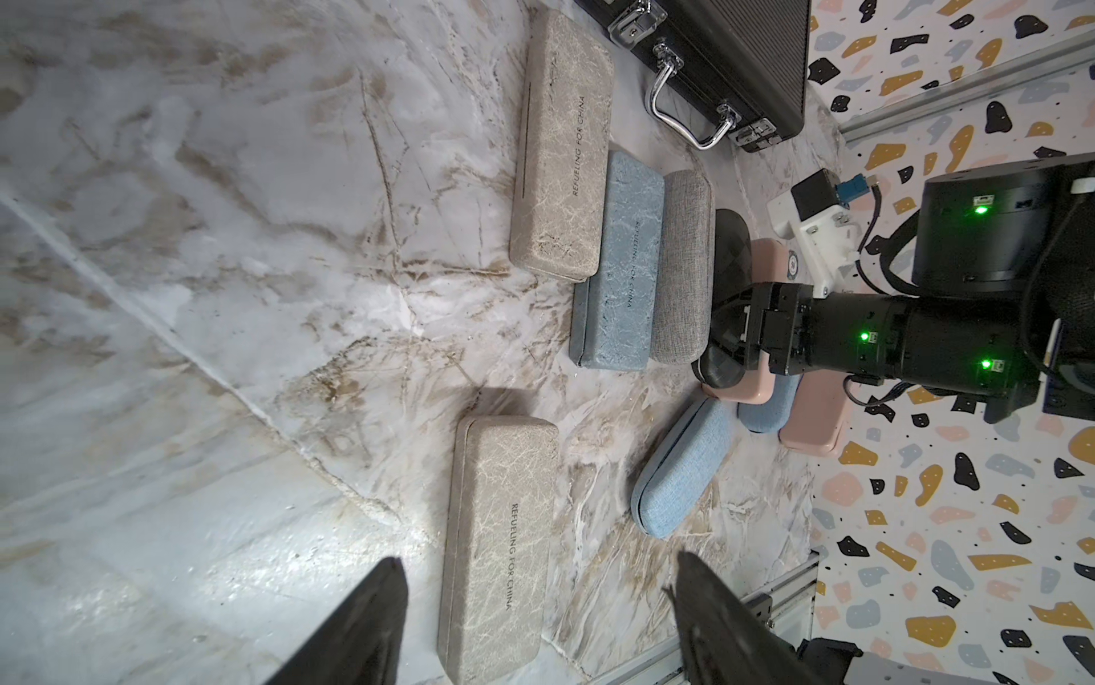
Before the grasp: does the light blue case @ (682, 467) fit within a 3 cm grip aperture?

nope

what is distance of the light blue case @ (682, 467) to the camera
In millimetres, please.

362 mm

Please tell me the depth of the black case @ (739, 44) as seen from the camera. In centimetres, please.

34.0 cm

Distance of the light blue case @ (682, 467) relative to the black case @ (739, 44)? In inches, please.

14.2 in

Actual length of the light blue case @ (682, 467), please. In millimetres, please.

152 mm

